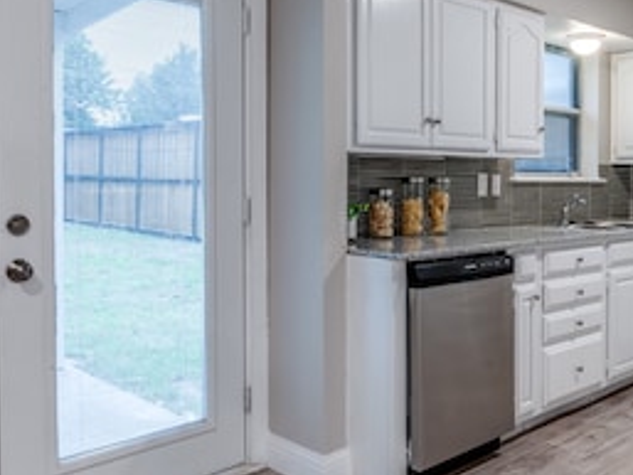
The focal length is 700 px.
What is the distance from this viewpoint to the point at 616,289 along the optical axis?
3.72 metres

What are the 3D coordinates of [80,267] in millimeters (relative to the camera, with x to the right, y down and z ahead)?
(-811, 95, 2621)

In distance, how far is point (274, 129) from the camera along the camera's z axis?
116 inches

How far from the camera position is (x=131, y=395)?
277cm

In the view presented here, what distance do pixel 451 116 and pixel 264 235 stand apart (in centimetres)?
104

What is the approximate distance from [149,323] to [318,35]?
1.28m

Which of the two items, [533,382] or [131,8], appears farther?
[533,382]

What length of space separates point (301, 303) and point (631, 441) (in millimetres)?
1711

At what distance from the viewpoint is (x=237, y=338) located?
2976 mm

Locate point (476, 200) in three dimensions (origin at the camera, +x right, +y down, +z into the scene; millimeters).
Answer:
(932, -216, 3923)

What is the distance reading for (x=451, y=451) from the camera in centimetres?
285

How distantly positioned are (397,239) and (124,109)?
1.29 metres

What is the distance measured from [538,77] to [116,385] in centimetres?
257

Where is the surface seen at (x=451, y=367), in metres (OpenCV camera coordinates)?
(0.56, 0.52, 2.81)

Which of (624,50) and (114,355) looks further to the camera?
(624,50)

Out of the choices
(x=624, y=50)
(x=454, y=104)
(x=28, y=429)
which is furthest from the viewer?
(x=624, y=50)

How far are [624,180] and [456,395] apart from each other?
9.55 feet

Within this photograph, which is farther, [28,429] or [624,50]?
[624,50]

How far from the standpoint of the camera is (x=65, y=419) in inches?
103

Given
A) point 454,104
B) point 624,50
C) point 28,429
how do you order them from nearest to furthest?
point 28,429, point 454,104, point 624,50

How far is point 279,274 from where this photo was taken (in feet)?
9.73

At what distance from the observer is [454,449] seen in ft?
9.36

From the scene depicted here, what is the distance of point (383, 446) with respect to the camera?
2749 millimetres
